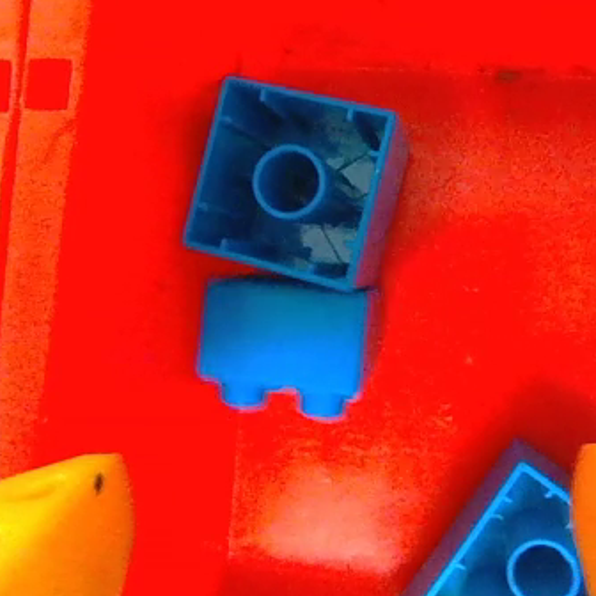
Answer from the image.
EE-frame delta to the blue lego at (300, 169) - left 0.4 in; up 1.0 in; forward 2.1 in
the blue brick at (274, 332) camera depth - 5.1 in
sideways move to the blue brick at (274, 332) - left 0.6 in
